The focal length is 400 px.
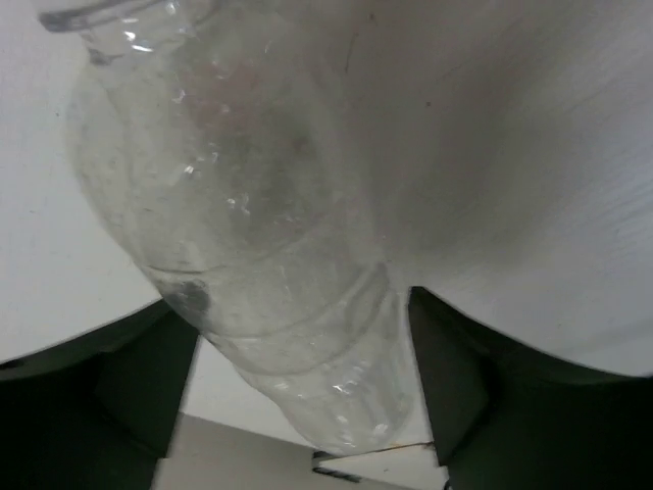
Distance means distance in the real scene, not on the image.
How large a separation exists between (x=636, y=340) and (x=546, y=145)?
0.477 ft

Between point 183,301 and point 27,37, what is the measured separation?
0.080m

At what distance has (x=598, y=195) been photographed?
12.7cm

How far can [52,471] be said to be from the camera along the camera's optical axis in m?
0.060

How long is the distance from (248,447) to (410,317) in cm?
50.3

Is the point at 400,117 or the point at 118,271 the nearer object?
the point at 400,117

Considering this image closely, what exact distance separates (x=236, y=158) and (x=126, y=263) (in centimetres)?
11.0

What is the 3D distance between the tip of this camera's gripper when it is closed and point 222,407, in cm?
27.7

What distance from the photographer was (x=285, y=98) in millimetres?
101

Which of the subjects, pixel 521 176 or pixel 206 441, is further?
pixel 206 441

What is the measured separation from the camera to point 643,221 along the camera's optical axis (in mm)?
134

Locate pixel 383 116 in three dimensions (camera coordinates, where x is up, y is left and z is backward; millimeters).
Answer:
(37, -18, -112)

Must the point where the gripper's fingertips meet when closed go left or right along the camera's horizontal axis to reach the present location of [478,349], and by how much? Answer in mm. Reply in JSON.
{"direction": "right", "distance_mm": 37}

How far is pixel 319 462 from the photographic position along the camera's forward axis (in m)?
0.533

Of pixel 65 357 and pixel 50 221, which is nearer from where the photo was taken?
pixel 65 357

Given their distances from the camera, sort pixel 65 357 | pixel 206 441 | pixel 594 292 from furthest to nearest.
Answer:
pixel 206 441
pixel 594 292
pixel 65 357

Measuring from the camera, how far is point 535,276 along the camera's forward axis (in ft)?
0.537

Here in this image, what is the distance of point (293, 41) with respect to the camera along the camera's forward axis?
0.093 metres

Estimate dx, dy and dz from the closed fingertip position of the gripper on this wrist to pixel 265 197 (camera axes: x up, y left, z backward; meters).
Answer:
(0.031, 0.009, 0.038)

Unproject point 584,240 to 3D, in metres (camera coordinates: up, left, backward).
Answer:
(0.003, -0.096, -0.144)

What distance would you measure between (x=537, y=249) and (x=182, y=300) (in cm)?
12.8

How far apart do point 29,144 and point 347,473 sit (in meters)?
0.580

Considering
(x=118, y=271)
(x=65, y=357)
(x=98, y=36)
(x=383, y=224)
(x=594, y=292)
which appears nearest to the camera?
(x=65, y=357)

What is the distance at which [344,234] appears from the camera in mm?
137

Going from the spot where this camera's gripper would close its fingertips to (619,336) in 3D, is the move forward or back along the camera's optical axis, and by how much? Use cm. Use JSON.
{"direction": "forward", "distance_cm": 4.7}

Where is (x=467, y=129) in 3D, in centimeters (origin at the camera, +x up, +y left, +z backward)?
(3.4, -4.2, -11.3)

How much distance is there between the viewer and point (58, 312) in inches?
9.39
